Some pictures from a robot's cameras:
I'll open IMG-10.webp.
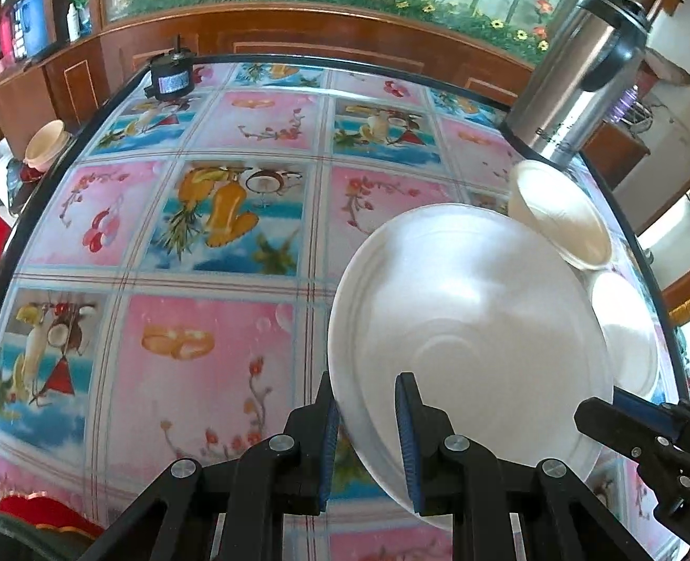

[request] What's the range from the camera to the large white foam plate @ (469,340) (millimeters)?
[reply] 169 mm.
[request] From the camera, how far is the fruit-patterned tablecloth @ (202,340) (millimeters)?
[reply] 194 mm.
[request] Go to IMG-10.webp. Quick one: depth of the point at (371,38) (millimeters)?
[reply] 873 mm.
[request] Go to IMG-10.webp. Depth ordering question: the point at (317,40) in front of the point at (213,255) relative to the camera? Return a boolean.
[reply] False
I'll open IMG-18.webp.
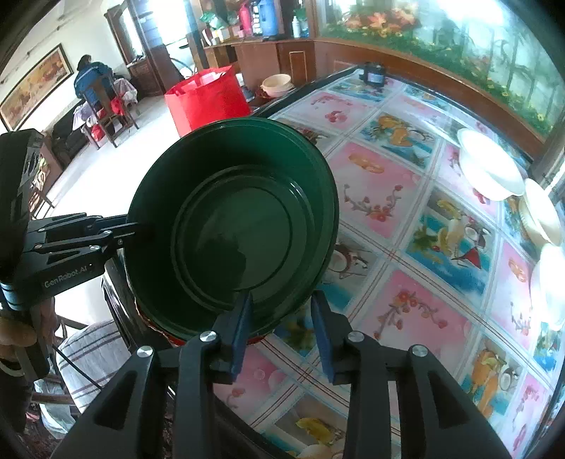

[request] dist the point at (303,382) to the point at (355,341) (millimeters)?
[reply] 122 mm.
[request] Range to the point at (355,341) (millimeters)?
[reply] 72 mm.
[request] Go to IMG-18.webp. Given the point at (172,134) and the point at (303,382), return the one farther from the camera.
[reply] The point at (172,134).
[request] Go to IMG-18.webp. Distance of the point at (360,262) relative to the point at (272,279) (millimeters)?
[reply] 98 mm.
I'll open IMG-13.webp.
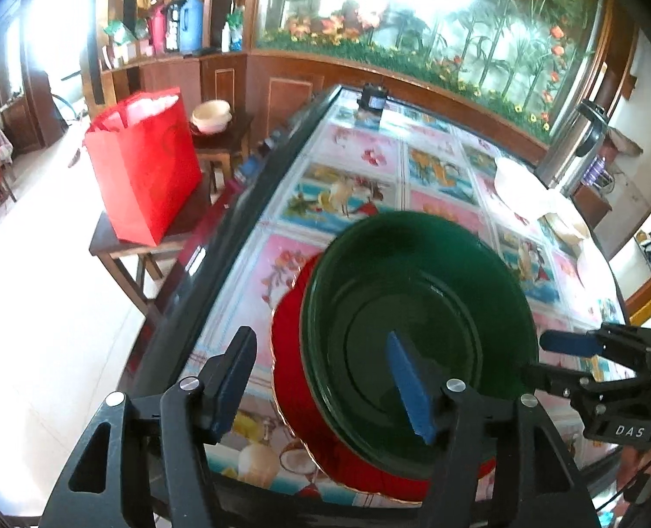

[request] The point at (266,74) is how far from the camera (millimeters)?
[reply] 1098 mm.
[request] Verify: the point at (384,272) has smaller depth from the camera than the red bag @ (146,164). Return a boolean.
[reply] True
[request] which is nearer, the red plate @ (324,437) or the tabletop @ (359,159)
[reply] The red plate.
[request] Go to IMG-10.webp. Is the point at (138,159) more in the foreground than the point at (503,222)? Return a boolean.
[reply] False
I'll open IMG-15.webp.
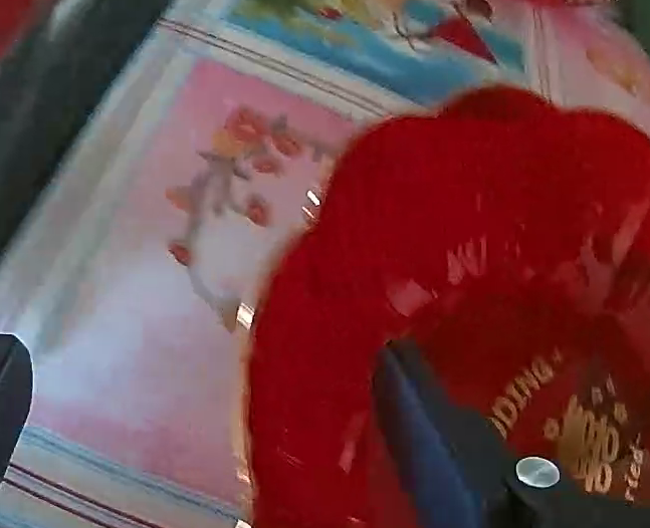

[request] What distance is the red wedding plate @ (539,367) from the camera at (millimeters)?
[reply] 163 mm.
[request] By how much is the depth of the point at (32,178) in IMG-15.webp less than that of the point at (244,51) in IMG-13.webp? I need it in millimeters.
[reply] 845 mm.
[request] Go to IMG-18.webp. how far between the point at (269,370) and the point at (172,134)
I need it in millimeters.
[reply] 2269 mm.
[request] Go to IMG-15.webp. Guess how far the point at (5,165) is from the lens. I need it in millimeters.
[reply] 141 mm.
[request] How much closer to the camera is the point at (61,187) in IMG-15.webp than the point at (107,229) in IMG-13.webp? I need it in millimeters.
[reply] 388 mm.
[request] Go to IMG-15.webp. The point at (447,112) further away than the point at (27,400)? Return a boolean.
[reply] True
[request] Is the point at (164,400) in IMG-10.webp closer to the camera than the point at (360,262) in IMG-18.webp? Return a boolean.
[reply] True
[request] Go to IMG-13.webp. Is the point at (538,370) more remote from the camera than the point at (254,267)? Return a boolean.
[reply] False
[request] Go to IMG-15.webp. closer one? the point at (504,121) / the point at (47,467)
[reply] The point at (47,467).
